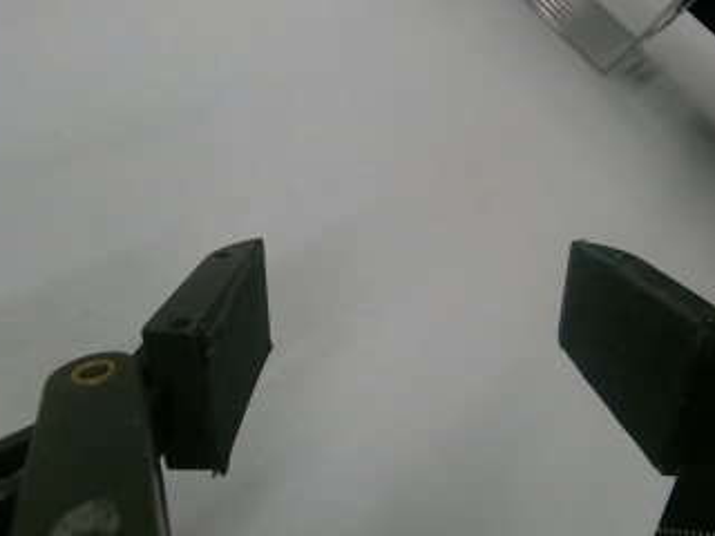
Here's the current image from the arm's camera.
Q: I want to know how far the spot at pixel 12,391 is from the camera. Measure in millimeters. A rough figure will do.
A: Relative to the camera, the spot at pixel 12,391 sits at a depth of 129 mm.
Q: how far away is the spot at pixel 16,137 from the camera in this shot
Measure in millimeters. A rough figure will do.
A: The range from the camera to the spot at pixel 16,137 is 160 mm.
Q: How far from the camera would you say the spot at pixel 340,170 is? Measure in millimeters. A rough figure will do.
A: The photo places the spot at pixel 340,170 at a depth of 206 mm.
Q: The spot at pixel 128,179 and the spot at pixel 280,188: distance? Measure in millimeters. A rough figure will do.
A: The spot at pixel 128,179 and the spot at pixel 280,188 sit about 54 mm from each other.
